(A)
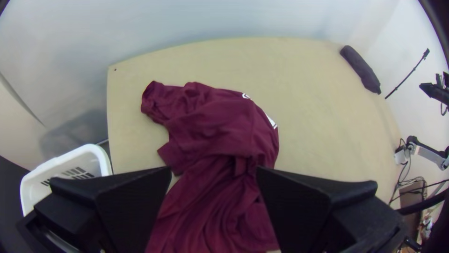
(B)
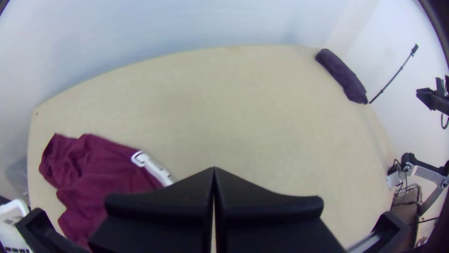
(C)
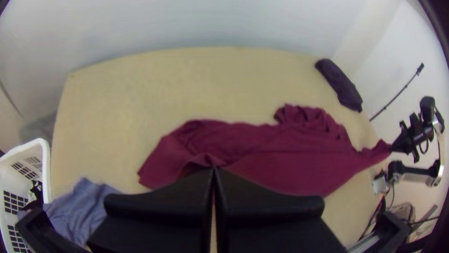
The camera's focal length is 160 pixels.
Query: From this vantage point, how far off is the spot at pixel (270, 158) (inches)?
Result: 12.2 inches.
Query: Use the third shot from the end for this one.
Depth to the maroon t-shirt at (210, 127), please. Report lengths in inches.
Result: 10.6 inches.
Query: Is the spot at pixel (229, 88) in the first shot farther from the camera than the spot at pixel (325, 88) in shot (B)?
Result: No.
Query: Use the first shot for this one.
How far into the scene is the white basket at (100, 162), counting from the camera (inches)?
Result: 9.9 inches.
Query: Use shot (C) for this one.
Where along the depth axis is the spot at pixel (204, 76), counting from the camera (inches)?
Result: 16.4 inches.
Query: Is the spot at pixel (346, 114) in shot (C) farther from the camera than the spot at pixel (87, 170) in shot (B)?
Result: Yes.
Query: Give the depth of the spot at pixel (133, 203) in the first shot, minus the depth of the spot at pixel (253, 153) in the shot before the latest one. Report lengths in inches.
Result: -7.9 inches.
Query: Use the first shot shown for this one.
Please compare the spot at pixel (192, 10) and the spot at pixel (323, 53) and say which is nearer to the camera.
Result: The spot at pixel (192, 10).
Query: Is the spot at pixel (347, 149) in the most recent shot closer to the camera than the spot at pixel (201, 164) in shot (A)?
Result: No.
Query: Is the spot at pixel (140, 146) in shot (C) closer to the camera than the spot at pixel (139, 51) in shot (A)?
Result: Yes.
